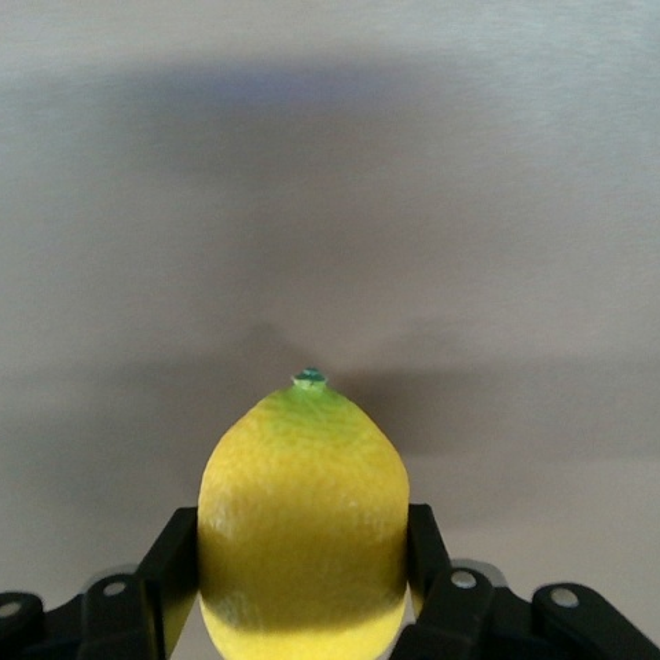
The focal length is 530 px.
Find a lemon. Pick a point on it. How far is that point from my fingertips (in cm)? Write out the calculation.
Where the fingertips would meet: at (303, 525), depth ≈ 16.4 cm
Lemon: at (303, 498), depth ≈ 12.1 cm
Forward = object depth - fingertip depth = 12.1 - 16.4 = -4.3 cm
Right of the fingertips ≈ 0.3 cm
Down from the fingertips ≈ -2.2 cm
Distance = sqrt(forward^2 + right^2 + down^2) = sqrt((-4.3)^2 + 0.3^2 + (-2.2)^2) = 4.8 cm
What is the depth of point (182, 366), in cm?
19.2
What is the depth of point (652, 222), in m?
0.150
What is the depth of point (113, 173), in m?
0.164
